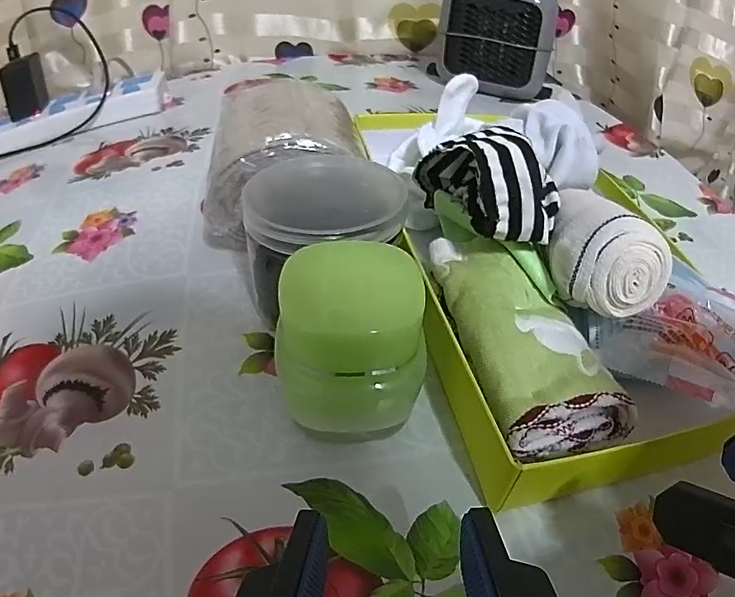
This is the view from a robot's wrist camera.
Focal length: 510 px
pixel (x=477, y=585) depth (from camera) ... 8.8 cm
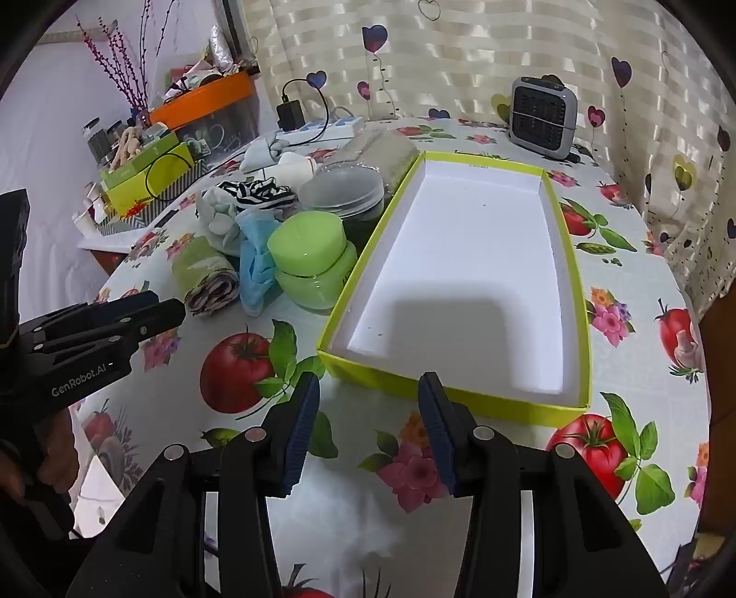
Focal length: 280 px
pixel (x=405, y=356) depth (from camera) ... 17.6 cm
